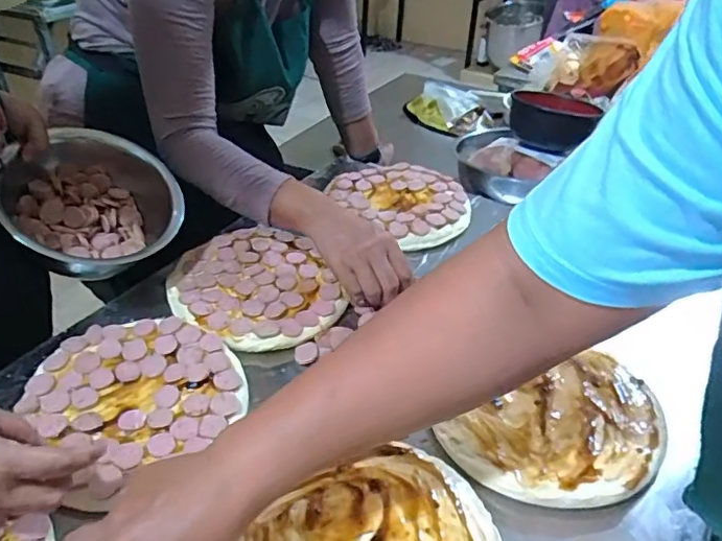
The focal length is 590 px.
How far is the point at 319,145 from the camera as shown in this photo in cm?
129.4

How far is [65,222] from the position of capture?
0.645 metres

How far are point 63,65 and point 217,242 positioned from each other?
36.9 centimetres

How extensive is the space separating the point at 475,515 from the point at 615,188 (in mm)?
287

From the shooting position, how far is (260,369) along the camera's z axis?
1.991 feet

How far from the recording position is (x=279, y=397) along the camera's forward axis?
36.4 cm

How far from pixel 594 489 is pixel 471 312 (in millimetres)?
229

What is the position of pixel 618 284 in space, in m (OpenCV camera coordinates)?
(0.128, 0.007, 0.302)

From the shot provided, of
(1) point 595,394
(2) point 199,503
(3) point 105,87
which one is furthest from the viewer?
(3) point 105,87

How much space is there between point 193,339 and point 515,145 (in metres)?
0.606

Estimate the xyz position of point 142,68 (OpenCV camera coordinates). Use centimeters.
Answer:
(-24.6, -22.8, 64.3)

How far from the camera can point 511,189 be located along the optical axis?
925 millimetres

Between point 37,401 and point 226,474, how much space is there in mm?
258

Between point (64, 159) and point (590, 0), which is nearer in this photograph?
point (64, 159)

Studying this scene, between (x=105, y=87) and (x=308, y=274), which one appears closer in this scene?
(x=308, y=274)

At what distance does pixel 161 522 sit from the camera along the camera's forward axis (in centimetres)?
34.5

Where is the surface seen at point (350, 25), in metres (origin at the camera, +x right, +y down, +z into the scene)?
(-0.017, -0.389, 0.930)

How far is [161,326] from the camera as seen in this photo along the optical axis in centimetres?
59.1

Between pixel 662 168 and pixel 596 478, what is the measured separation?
30.2cm

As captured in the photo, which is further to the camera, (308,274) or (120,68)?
(120,68)

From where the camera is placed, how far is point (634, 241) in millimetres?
286

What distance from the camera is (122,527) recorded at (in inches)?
13.70

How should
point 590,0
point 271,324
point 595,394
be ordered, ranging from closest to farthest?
point 595,394 → point 271,324 → point 590,0
